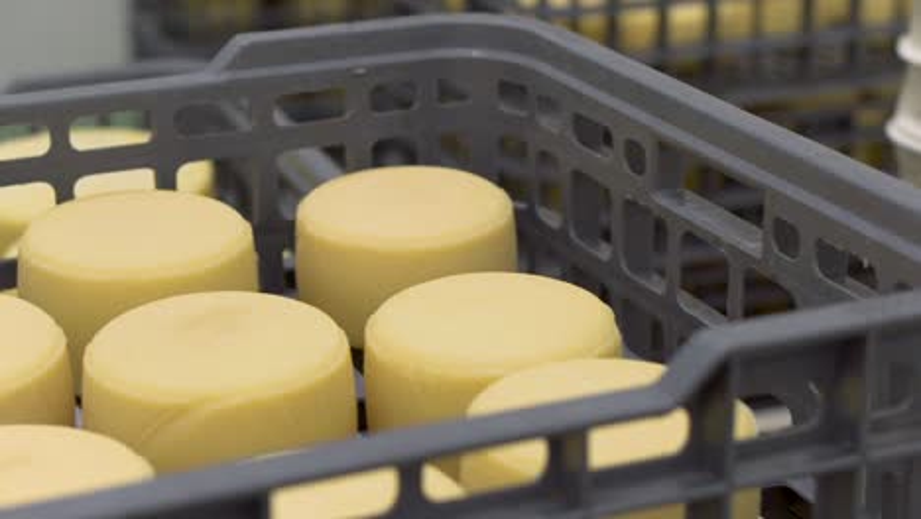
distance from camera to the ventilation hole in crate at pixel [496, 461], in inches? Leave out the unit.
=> 38.7
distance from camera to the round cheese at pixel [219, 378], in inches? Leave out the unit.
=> 42.5
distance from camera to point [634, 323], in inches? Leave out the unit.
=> 49.4
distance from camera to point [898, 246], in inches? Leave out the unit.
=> 40.1
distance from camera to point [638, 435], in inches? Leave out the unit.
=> 38.3
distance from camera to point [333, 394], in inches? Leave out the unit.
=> 43.7
